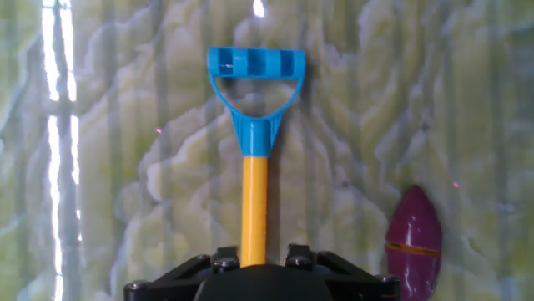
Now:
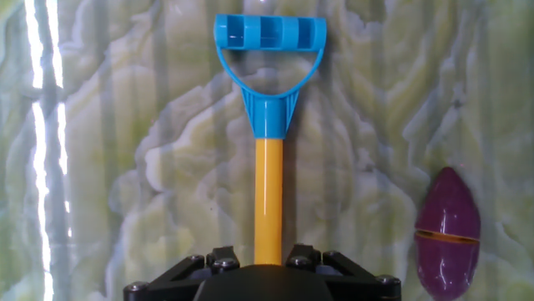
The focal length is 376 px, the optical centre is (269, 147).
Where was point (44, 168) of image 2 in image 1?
[58, 179]
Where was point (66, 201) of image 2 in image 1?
[77, 209]
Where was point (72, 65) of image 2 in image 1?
[84, 89]
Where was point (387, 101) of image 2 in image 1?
[361, 124]
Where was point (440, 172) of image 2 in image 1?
[408, 189]
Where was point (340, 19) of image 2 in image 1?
[320, 51]
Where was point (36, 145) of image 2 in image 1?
[51, 159]
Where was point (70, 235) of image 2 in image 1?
[80, 239]
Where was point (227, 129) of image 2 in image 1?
[219, 146]
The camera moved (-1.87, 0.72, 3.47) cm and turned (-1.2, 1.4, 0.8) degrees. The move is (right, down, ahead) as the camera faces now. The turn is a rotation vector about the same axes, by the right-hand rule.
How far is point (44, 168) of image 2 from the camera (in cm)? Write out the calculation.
Same point in image 1: (58, 179)
Lens distortion: small
With the camera's turn undone = (58, 179) rotated by (1.2, -1.4, -0.8) degrees = (47, 175)
Shift in y = 175 - 168 = 7 px, too small to triangulate
Depth ≈ 27.4 cm
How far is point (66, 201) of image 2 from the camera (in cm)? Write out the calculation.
Same point in image 1: (77, 209)
Lens distortion: small
With the camera's turn undone = (77, 209) rotated by (1.2, -1.4, -0.8) degrees = (67, 204)
Shift in y = 204 - 201 = 3 px, too small to triangulate
Depth ≈ 27.5 cm
